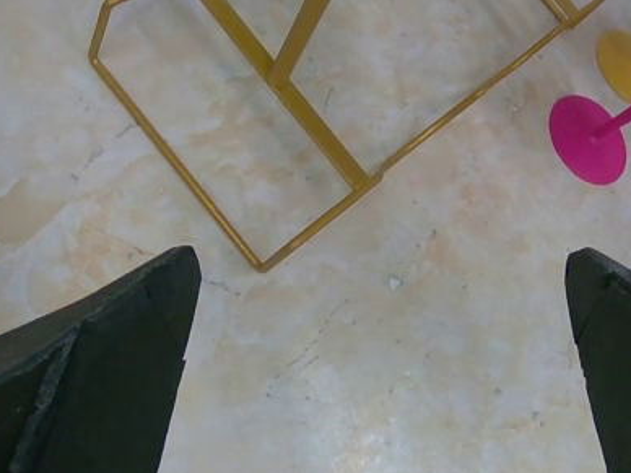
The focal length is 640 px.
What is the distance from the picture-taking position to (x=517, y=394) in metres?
0.38

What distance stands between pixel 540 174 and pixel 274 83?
216 mm

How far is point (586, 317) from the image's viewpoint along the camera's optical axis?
131 mm

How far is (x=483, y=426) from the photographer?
0.37 meters

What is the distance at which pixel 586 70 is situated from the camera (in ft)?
1.60

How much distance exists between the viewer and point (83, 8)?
1.173 feet

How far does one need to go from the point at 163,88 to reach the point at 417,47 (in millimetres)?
179

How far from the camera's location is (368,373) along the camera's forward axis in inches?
13.90

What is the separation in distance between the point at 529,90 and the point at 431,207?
0.14 metres

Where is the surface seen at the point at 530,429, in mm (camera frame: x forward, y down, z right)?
(376, 115, 128)

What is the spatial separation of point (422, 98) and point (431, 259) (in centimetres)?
11.3

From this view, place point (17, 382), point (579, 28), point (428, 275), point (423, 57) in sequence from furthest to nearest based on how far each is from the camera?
point (579, 28) > point (423, 57) > point (428, 275) > point (17, 382)

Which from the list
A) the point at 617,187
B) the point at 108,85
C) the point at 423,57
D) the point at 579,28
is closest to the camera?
the point at 108,85

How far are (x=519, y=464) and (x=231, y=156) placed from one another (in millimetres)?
242

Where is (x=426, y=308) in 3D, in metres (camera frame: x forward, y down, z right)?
(0.377, 0.042, 0.066)

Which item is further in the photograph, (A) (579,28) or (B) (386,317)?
(A) (579,28)

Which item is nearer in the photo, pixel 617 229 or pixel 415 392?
pixel 415 392

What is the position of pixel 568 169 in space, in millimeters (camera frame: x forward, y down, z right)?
(449, -48, 186)

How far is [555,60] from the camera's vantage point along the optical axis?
0.48 metres

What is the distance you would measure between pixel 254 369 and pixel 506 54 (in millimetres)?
298

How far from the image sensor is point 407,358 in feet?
1.19

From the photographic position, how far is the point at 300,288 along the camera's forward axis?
35.3 centimetres

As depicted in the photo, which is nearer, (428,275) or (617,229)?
(428,275)
